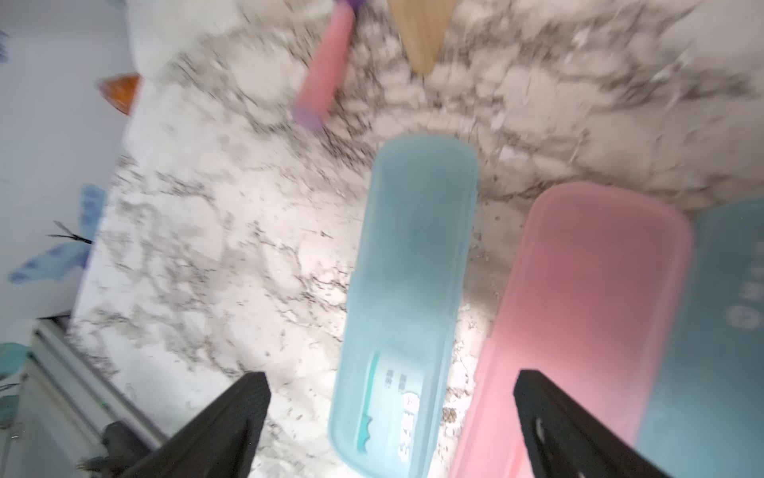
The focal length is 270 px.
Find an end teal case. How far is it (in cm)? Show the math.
Position in the image: (413, 257)
Endpoints: (347, 297), (457, 315)
Size in the image = sqrt((457 - 347)**2 + (315 - 297)**2) = 111 px
Physical size ~ 8.3 cm
Depth = focal length * physical size / size in the image = 270 * 8.3 / 111 = 20.2 cm
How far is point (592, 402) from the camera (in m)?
0.152
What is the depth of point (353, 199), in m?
0.217
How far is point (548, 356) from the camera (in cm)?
16.2
